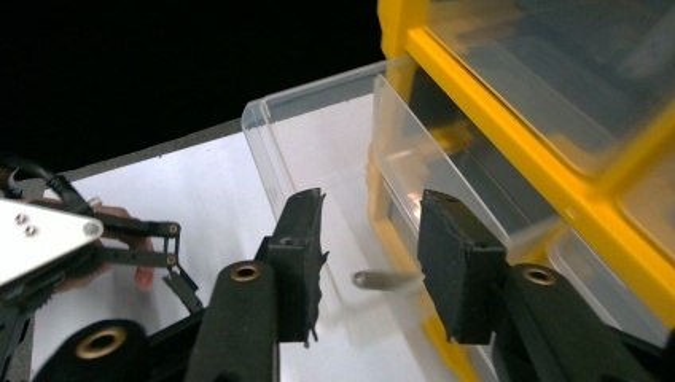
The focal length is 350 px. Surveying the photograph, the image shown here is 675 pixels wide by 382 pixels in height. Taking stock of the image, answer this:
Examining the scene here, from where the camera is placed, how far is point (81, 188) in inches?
15.73

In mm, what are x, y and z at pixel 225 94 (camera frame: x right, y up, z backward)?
(-267, 229, -825)

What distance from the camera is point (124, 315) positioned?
312 mm

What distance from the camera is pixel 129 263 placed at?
0.23 m

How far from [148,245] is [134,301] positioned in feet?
0.34

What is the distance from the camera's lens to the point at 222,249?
1.158 feet

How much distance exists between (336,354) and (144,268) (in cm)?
16.9

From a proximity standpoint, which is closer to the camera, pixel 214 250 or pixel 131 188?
pixel 214 250

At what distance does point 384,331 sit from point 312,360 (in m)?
0.07

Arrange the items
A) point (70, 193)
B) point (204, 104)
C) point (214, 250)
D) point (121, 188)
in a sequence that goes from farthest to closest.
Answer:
1. point (204, 104)
2. point (121, 188)
3. point (214, 250)
4. point (70, 193)

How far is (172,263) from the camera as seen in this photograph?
9.62 inches

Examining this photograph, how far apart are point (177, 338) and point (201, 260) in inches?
11.99

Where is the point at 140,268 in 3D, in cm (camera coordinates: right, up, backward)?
(-14.9, -5.9, -26.1)

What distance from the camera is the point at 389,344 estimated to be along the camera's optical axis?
0.30 meters

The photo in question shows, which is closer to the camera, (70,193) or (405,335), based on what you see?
(70,193)

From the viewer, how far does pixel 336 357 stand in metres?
0.29

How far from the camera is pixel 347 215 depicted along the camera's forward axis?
0.37 metres

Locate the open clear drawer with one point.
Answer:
[319,152]
